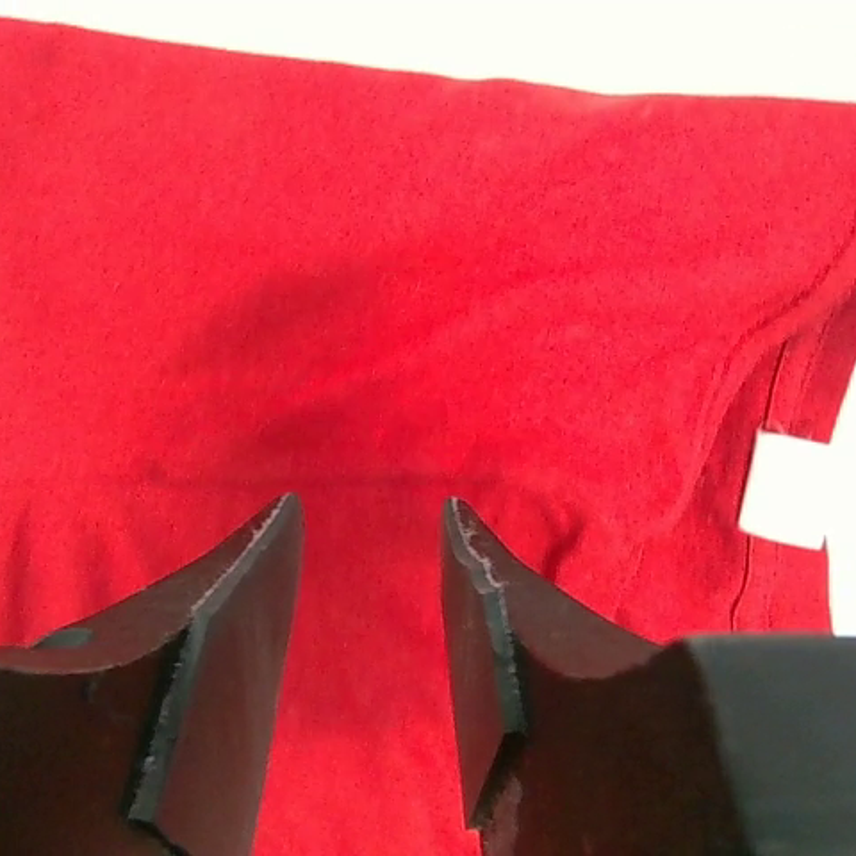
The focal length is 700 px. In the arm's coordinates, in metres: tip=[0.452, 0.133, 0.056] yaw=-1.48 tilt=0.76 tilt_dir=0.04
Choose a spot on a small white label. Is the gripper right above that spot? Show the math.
Small white label: pixel (787, 494)
Going straight down, the gripper lands at: (367, 482)
Gap right in the image: about 0.115 m
Gap up in the image: about -0.003 m
Image right, in the arm's axes = (cos(yaw), sin(yaw)) = (cos(-1.48), sin(-1.48)) = (0.091, -0.996)
Image up, in the arm's axes = (-sin(yaw), cos(yaw)) = (0.996, 0.091)
Move = gap right * image right + gap up * image up = 0.115 * (0.091, -0.996) + (-0.003) * (0.996, 0.091) = (0.007, -0.115) m
Goal = tip + move = (0.452, 0.133) + (0.007, -0.115) = (0.459, 0.018) m
Distance to move = sqrt(0.007^2 + (-0.115)^2) = 0.115 m
Lined up (within 0.02 m)? 0.115 >= 0.02, so no
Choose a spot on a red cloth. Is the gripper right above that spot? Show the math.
Red cloth: pixel (154, 286)
Going straight down, the gripper lands at: (367, 482)
Gap right in the image: about -0.052 m
Gap up in the image: about 0.050 m
Image right, in the arm's axes = (cos(yaw), sin(yaw)) = (cos(-1.48), sin(-1.48)) = (0.091, -0.996)
Image up, in the arm's axes = (-sin(yaw), cos(yaw)) = (0.996, 0.091)
Move = gap right * image right + gap up * image up = -0.052 * (0.091, -0.996) + 0.050 * (0.996, 0.091) = (0.045, 0.056) m
Goal = tip + move = (0.452, 0.133) + (0.045, 0.056) = (0.497, 0.189) m
Distance to move = sqrt(0.045^2 + 0.056^2) = 0.072 m
Lined up (within 0.02 m)? 0.072 >= 0.02, so no
